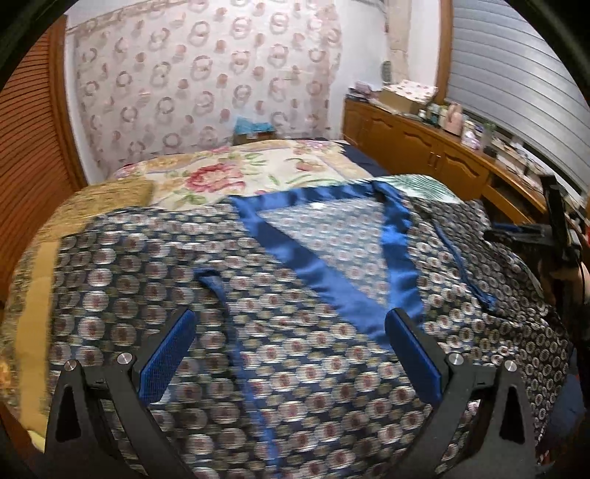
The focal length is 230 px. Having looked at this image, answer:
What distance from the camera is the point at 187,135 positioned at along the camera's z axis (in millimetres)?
1534

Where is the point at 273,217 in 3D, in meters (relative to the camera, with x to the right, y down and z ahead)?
(-0.020, -0.040, 0.284)

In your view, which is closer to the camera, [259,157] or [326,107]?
[259,157]

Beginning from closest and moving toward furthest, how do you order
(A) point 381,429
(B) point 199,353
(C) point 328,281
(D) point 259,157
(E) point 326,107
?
(A) point 381,429 → (B) point 199,353 → (C) point 328,281 → (D) point 259,157 → (E) point 326,107

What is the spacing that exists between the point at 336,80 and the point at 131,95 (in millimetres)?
1696

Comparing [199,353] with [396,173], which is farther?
[396,173]

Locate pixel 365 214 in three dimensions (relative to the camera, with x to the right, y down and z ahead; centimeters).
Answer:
(10.1, -4.6, 29.0)

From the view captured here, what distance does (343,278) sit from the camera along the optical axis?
0.730ft

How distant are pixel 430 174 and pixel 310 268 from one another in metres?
1.361

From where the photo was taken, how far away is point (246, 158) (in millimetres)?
1056

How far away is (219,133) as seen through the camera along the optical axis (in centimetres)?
161.8

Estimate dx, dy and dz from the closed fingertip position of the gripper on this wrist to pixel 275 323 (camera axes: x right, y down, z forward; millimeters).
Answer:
(-11, 27, 52)

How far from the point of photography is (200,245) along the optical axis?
0.222 meters

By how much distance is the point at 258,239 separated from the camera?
250mm

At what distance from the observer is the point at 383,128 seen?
143.3 cm

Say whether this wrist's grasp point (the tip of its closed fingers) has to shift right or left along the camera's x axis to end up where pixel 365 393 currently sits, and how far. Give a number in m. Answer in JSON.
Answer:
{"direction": "right", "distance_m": 0.058}

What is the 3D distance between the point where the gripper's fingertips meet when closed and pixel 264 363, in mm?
61

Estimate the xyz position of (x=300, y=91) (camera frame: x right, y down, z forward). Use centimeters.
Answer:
(9.4, -130.6, 155.8)

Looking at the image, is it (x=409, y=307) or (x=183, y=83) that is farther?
(x=183, y=83)

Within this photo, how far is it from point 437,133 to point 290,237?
1.394 metres

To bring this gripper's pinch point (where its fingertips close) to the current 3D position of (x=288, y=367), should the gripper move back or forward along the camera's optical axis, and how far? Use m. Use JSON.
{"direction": "forward", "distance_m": 0.026}

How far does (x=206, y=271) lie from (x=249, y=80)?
71.34 inches

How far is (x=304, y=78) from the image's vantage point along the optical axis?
148.0 centimetres

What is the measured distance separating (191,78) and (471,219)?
73.53 inches

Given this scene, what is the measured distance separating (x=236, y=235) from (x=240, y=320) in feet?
0.330

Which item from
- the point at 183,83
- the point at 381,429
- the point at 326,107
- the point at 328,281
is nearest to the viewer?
the point at 381,429

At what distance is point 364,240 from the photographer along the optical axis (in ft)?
0.850
